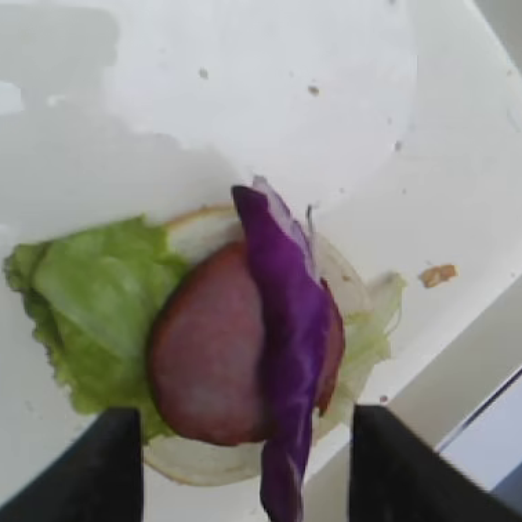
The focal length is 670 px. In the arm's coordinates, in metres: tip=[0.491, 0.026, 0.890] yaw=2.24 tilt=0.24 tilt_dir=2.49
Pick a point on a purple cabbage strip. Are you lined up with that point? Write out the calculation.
Purple cabbage strip: at (279, 252)
Going straight down, the gripper lands at: (186, 325)
Error right in the picture ≈ 0.025 m
Error up in the picture ≈ 0.021 m
Picture right, in the arm's axes = (cos(yaw), sin(yaw)) = (cos(2.24), sin(2.24)) = (-0.620, 0.784)
Picture up, in the arm's axes = (-sin(yaw), cos(yaw)) = (-0.784, -0.620)
Move = error right · picture right + error up · picture up = 0.025 · (-0.620, 0.784) + 0.021 · (-0.784, -0.620) = (-0.032, 0.007) m
New position = tip + move = (0.491, 0.026) + (-0.032, 0.007) = (0.459, 0.033) m
Distance to move = √((-0.032)² + 0.007²) = 0.033 m
Lined up (within 0.02 m)? 0.033 ≥ 0.02, so no
